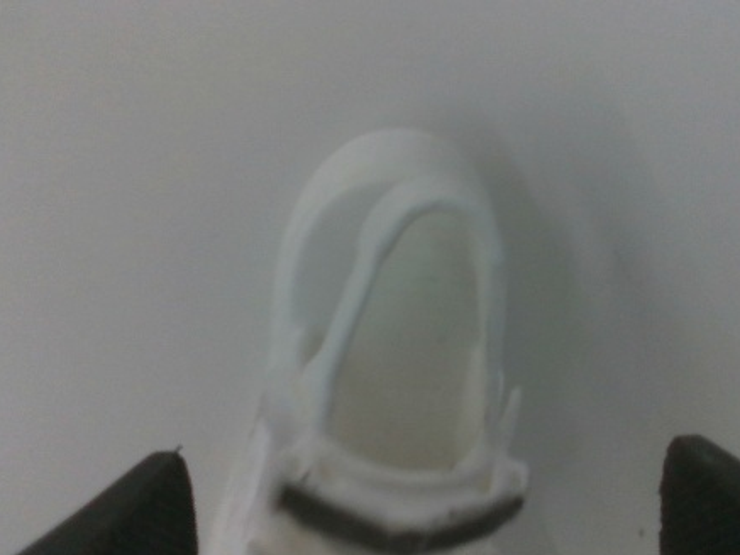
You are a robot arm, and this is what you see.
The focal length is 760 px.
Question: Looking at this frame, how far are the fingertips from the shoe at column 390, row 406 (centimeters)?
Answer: Estimated at 5.3 centimeters.

